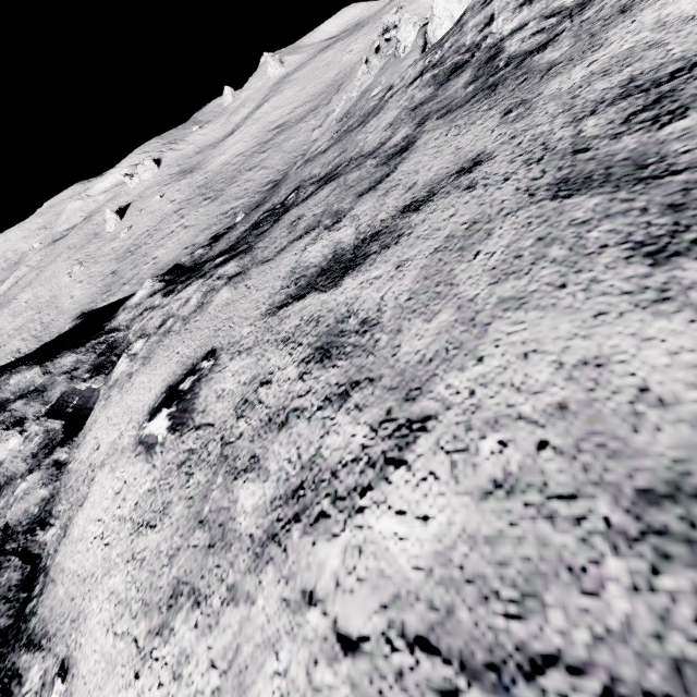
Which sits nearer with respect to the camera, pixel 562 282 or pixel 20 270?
pixel 562 282

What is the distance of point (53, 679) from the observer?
78.8 inches

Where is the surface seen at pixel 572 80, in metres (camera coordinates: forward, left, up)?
(2.33, -1.50, 1.79)

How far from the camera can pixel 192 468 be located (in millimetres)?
2201

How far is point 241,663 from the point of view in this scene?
127 cm

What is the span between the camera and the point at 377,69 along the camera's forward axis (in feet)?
94.0

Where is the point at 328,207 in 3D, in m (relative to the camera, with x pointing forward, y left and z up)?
(3.78, 0.22, 1.53)

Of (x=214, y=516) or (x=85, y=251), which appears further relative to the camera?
(x=85, y=251)

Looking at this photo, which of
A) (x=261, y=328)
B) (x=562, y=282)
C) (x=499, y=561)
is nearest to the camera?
(x=499, y=561)

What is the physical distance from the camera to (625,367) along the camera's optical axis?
3.31ft

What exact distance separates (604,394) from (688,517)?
1.10 feet

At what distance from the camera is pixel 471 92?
3.49 metres

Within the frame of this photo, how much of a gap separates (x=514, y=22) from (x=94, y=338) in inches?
284

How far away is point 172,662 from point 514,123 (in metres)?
3.59

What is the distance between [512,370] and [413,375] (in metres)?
0.40

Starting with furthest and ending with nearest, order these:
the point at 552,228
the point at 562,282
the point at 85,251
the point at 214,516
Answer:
the point at 85,251, the point at 214,516, the point at 552,228, the point at 562,282

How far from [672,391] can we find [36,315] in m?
64.4

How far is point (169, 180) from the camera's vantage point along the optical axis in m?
56.7

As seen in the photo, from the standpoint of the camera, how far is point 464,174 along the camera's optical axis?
2359 millimetres

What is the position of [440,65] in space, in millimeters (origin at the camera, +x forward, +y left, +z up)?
(4762, -1257, 3861)

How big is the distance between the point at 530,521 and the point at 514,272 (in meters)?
0.99

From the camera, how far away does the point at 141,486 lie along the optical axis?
2383mm

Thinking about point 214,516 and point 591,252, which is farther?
point 214,516
